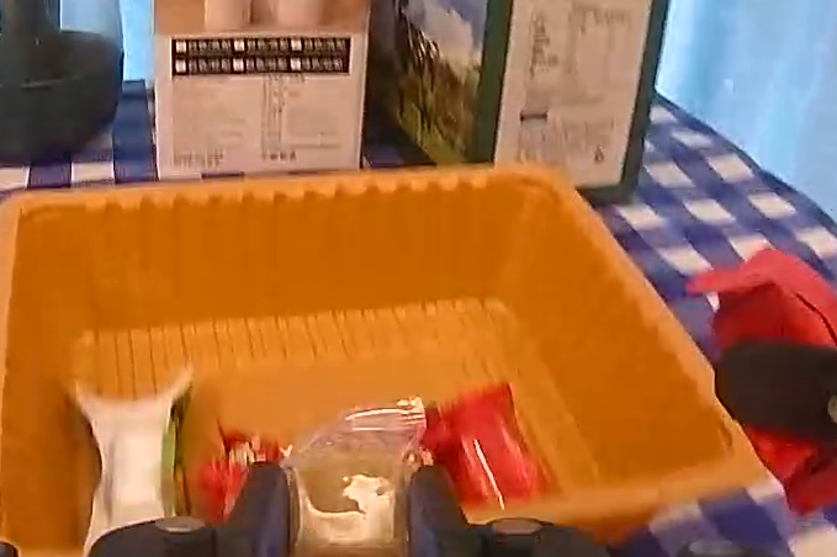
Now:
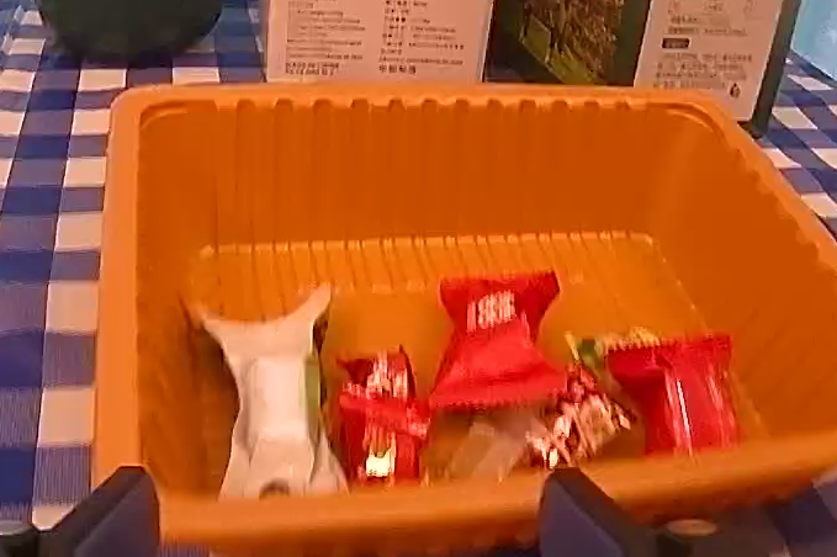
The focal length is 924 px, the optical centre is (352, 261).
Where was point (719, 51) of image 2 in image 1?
[579, 119]
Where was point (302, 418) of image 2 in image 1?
[156, 486]
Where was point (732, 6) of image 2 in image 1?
[588, 77]
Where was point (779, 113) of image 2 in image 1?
[653, 171]
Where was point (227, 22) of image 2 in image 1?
[124, 116]
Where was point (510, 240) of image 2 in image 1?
[367, 315]
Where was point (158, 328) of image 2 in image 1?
[30, 410]
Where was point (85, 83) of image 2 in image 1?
out of view
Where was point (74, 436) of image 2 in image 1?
out of view
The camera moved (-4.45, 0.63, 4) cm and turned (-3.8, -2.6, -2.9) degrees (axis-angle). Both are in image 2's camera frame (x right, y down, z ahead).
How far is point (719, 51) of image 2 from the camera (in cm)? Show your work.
Same point in image 1: (579, 119)
Lens distortion: too large to triangulate
Estimated depth: about 49.0 cm
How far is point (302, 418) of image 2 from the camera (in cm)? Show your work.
Same point in image 1: (156, 486)
Lens distortion: too large to triangulate
Estimated depth: about 29.2 cm
